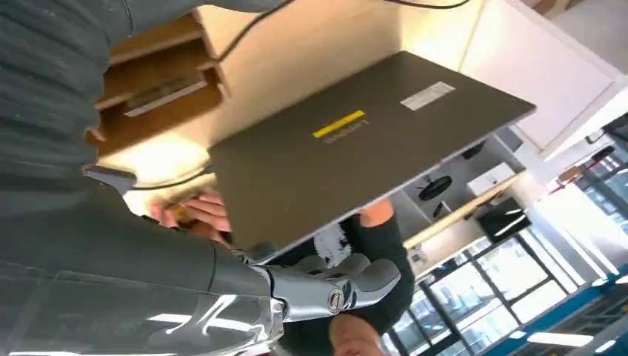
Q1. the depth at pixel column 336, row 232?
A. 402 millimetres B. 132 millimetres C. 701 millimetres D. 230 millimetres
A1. C.

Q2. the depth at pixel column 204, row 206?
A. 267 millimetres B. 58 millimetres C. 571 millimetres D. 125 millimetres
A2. C.

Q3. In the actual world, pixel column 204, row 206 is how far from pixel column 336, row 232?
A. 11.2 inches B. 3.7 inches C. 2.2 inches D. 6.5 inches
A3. A.

